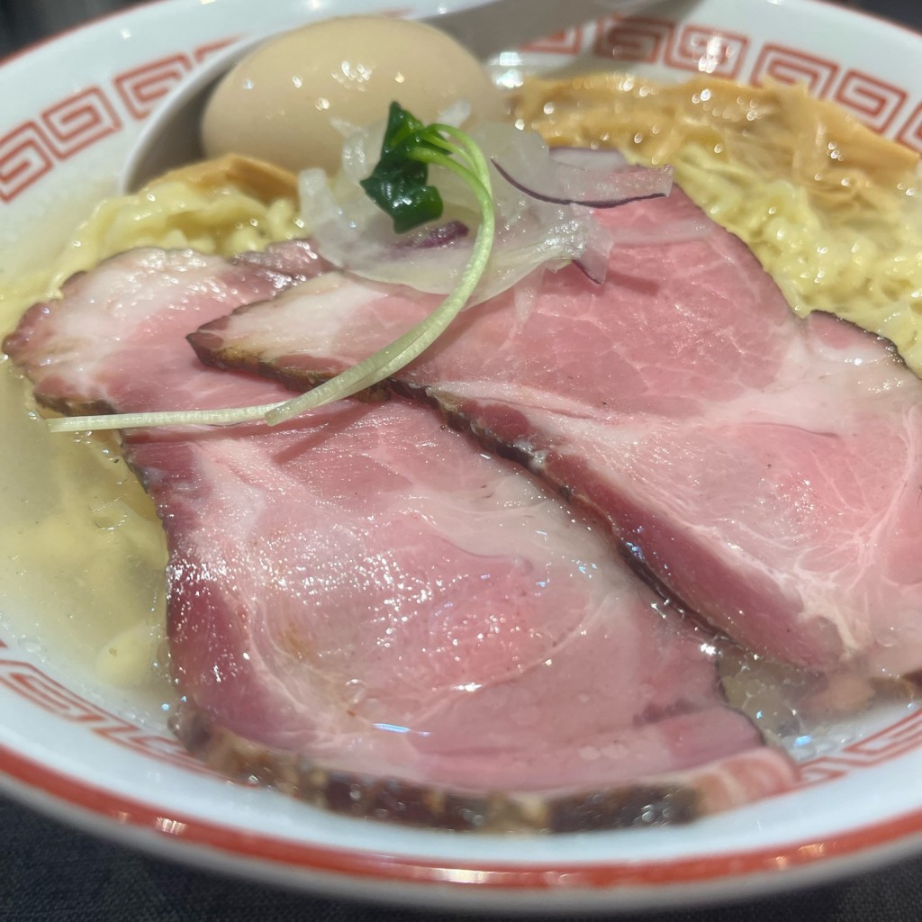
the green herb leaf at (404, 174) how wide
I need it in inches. 0.4
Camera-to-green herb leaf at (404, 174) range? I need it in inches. 7.7
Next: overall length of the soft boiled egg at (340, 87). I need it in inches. 2.0
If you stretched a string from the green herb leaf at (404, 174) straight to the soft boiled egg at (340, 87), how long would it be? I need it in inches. 1.6
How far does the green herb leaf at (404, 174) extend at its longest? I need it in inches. 0.8
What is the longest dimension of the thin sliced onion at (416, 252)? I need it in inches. 1.9
